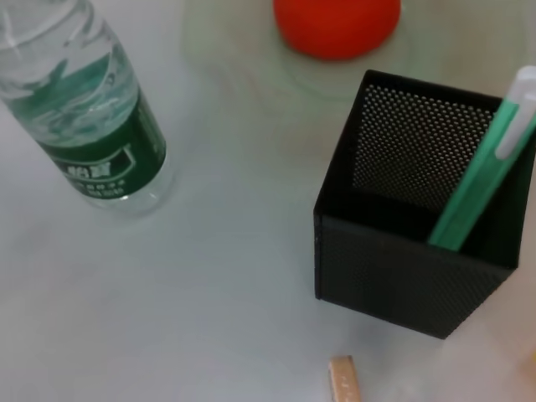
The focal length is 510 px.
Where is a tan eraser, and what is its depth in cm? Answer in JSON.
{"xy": [343, 376], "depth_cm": 25.6}
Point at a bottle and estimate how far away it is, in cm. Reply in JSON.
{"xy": [69, 87], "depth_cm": 21.7}
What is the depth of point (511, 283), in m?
0.277
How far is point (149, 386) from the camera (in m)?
0.264
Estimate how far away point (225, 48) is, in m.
0.377
